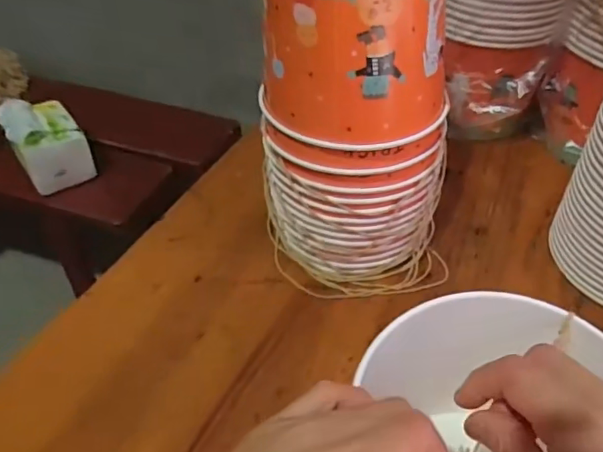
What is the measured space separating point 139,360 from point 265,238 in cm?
16.6

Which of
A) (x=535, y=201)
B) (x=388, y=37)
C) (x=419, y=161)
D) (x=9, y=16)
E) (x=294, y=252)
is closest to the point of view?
(x=388, y=37)

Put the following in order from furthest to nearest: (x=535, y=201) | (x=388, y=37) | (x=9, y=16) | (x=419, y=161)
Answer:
(x=9, y=16)
(x=535, y=201)
(x=419, y=161)
(x=388, y=37)

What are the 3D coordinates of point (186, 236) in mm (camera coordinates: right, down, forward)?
(-111, 12, 559)

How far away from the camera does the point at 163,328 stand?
18.64 inches

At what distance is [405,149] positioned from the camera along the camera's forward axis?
0.43 meters

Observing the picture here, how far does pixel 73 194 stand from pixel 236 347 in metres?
0.62

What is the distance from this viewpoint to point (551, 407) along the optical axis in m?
0.21

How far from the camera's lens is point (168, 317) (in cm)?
48.3

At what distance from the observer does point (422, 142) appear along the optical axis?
0.43 meters

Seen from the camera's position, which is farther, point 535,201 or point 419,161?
point 535,201

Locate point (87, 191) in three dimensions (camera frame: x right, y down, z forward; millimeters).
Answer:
(-359, -58, 988)

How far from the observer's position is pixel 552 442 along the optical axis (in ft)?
0.68

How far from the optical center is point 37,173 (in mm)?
898

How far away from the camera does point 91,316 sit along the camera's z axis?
18.75 inches

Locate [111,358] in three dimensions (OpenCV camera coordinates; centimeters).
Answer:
(-14.7, 10.6, 44.6)

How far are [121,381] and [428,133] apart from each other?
31.4 cm

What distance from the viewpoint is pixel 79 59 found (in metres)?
1.36

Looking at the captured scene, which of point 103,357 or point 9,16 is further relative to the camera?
point 9,16

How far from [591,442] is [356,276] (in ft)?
1.04

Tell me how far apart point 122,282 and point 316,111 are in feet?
0.80

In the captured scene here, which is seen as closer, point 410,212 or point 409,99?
point 409,99

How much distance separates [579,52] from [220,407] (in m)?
0.51
